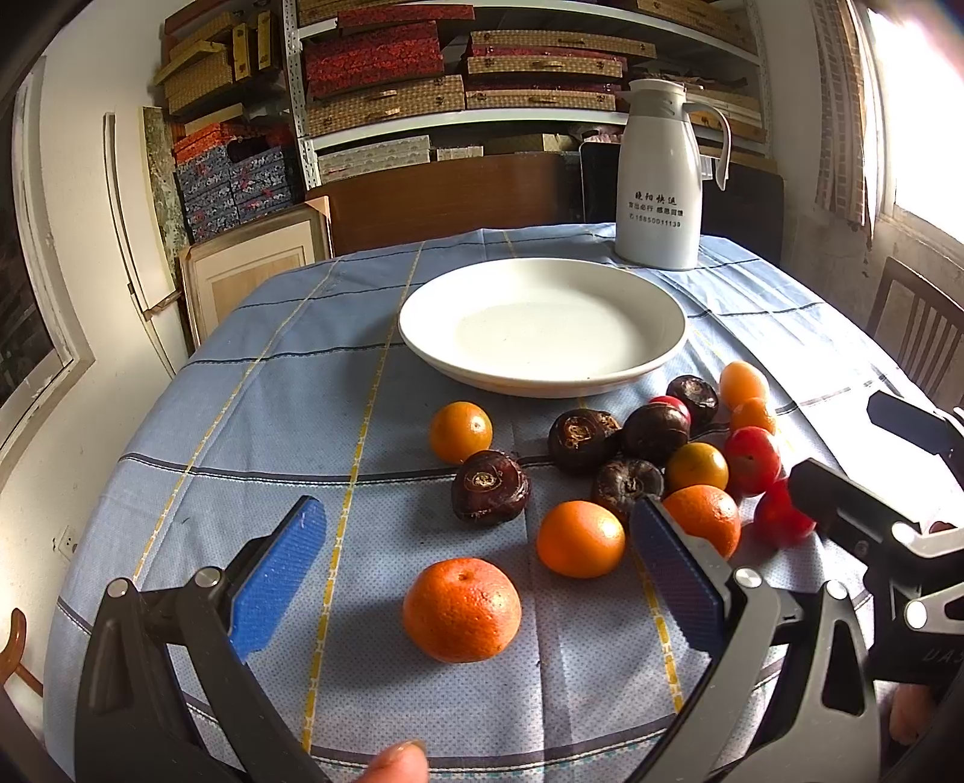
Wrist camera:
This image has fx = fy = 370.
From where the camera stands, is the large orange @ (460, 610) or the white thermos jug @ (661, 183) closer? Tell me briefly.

The large orange is closer to the camera.

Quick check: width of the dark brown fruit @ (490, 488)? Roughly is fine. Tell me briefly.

I'd put it at 40 millimeters.

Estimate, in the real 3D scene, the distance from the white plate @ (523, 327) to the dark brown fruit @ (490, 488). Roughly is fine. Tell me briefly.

About 199 millimeters, straight-line.

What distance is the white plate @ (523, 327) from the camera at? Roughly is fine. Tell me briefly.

Roughly 343 millimeters.

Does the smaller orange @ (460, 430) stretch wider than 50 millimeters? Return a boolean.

false

